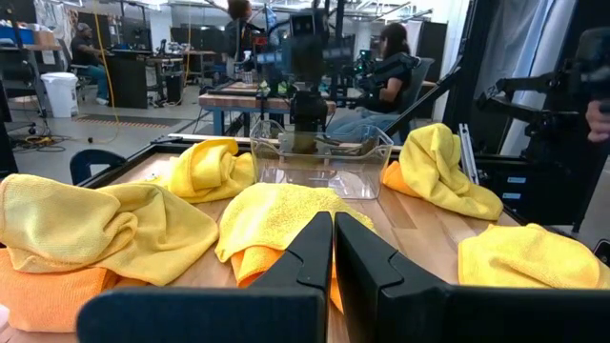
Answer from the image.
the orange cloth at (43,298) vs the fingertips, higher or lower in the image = lower
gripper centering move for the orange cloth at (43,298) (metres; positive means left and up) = (+0.237, -0.135)
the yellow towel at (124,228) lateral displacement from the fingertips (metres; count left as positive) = +0.209
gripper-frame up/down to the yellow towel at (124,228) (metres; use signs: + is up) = -0.112
